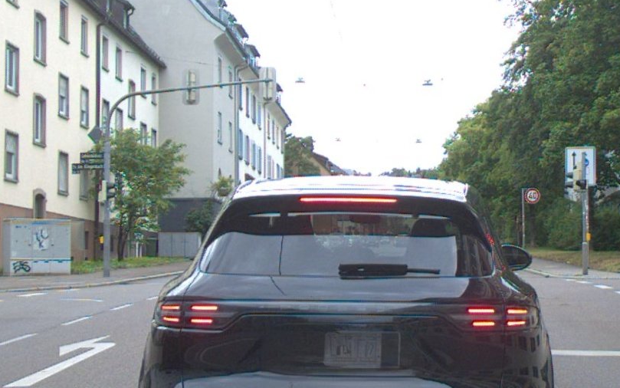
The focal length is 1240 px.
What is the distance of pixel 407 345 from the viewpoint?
5.26 metres

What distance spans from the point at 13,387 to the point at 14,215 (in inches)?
1310

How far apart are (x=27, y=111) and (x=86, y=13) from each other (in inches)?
369

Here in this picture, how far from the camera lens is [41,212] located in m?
47.5

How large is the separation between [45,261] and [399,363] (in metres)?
35.2

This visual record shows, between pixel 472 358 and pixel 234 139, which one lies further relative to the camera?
pixel 234 139

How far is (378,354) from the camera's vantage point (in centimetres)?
533

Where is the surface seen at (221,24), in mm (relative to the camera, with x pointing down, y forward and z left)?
(-8962, 69486, 4798)

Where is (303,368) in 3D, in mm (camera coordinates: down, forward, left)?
(710, 5323, 22)

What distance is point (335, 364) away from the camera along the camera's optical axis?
17.3 ft

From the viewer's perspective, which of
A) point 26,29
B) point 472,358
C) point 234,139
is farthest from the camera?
point 234,139

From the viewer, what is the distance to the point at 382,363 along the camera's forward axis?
17.2ft

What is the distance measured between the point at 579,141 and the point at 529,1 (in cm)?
1305

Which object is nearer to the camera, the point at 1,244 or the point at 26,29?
the point at 1,244

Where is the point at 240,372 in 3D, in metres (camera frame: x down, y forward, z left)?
(0.73, 5.36, 0.30)

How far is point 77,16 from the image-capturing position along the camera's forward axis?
52.3 metres

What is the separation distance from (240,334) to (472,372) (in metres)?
1.01

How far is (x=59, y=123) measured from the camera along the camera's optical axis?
162ft

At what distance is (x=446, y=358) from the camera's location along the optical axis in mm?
5261

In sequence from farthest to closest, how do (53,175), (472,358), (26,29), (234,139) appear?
(234,139), (53,175), (26,29), (472,358)

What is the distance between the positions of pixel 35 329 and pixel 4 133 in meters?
25.9

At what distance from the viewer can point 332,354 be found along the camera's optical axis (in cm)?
532
